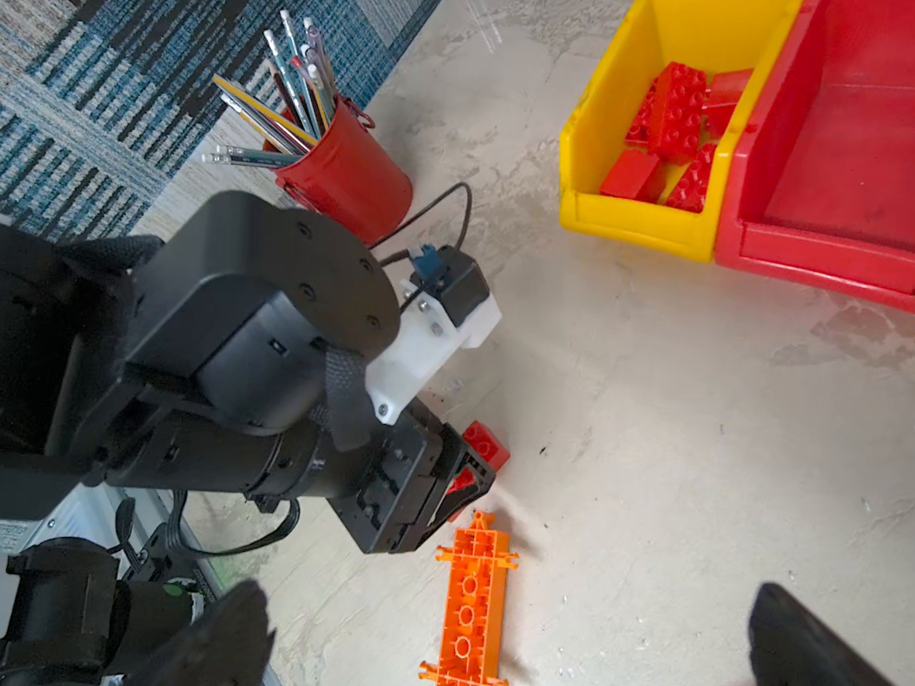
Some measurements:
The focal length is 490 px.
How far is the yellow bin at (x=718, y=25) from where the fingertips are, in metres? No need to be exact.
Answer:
about 0.42 m
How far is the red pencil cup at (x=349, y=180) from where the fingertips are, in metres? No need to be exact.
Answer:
about 0.45 m
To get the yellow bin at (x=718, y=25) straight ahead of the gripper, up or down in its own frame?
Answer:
up
